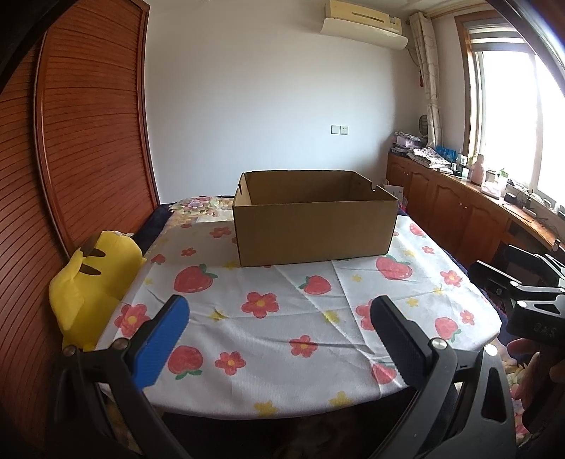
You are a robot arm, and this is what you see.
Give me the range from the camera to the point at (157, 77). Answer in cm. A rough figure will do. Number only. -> 144
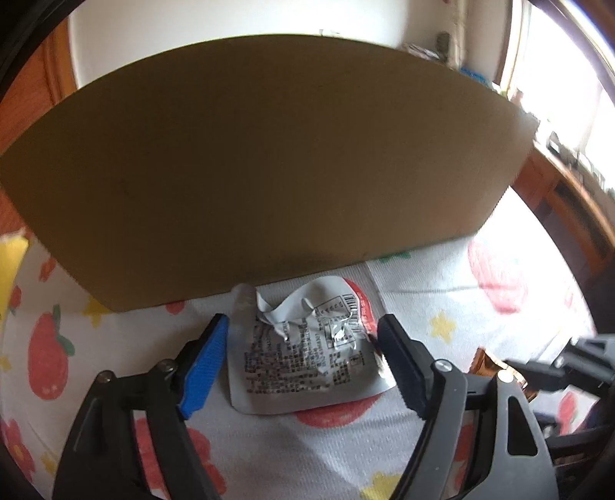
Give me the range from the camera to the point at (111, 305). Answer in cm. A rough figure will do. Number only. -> 10
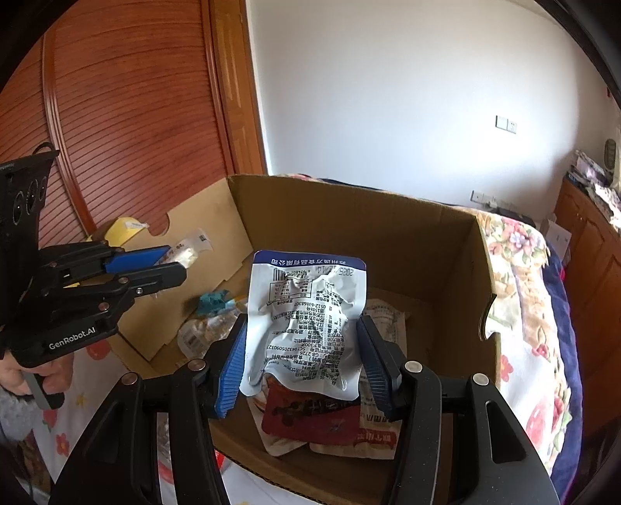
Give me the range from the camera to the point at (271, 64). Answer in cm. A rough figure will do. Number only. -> 145
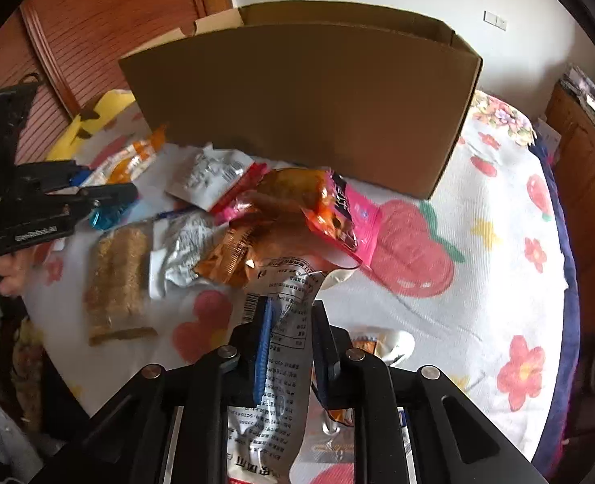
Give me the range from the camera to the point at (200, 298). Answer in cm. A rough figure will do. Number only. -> 15
